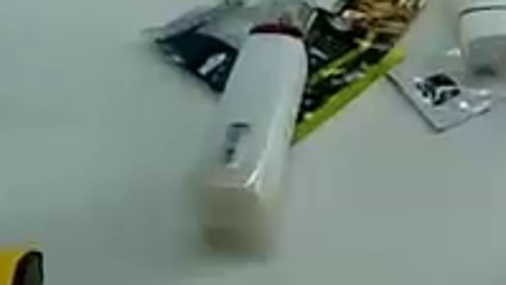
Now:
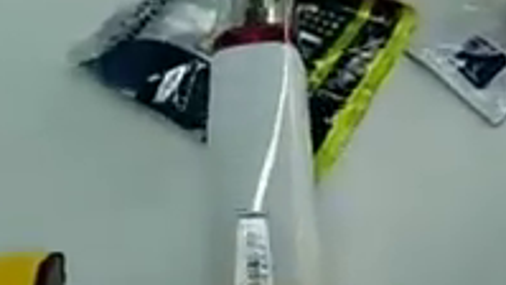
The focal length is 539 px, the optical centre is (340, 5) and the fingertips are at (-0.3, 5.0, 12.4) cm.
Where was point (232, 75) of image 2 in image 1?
[254, 53]
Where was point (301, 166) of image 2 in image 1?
[283, 112]
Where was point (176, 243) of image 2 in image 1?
[179, 165]
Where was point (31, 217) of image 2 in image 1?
[75, 137]
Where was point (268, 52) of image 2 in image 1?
[284, 41]
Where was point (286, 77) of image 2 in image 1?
[292, 61]
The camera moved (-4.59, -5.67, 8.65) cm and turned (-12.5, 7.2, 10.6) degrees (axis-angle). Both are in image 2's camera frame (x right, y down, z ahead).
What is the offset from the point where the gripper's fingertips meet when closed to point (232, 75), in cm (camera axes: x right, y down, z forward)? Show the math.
Same point in image 1: (254, 53)
Lens distortion: small
Without the rotation = (254, 53) rotated by (12.5, -7.2, -10.6) degrees = (182, -43)
Parallax in y = -43 - 75 = -118 px
Pixels from centre = -43 - 5 = -48 px
Depth = (focal length * move down - pixels from centre * move ahead) / parallax = (539 * (-5.67) - (-48) * 8.65) / (-118) = (-3056.13 - (-415.2)) / (-118) = -2640.93 / (-118) = 22.4 cm
Right of the camera = (x - centre x) * depth / focal length = (232 - 340) * 22.4 / 539 = -4.5 cm
Down from the camera = (y - centre y) * depth / focal length = (75 - 5) * 22.4 / 539 = 2.9 cm
Offset = (right, down, depth) - fingertips = (-4.5, 2.9, 22.4) - (-0.3, 5.0, 12.4) = (-4.2, -2.1, 10.0) cm
Would closing now pinch that exact spot? no
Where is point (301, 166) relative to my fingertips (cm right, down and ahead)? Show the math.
Same point in image 1: (283, 112)
Lens distortion: small
Without the rotation = (283, 112) rotated by (12.5, -7.2, -10.6) degrees = (225, 9)
Parallax in y = 9 - 166 = -157 px
Pixels from centre = 9 - 5 = 4 px
Depth = (focal length * move down - pixels from centre * move ahead) / parallax = (539 * (-5.67) - 4 * 8.65) / (-157) = (-3056.13 - 34.6) / (-157) = -3090.73 / (-157) = 19.7 cm
Right of the camera ≈ -1.5 cm
Down from the camera ≈ 6.1 cm
Offset = (right, down, depth) - fingertips = (-1.5, 6.1, 19.7) - (-0.3, 5.0, 12.4) = (-1.2, 1.1, 7.3) cm
Would closing now pinch that exact spot? no
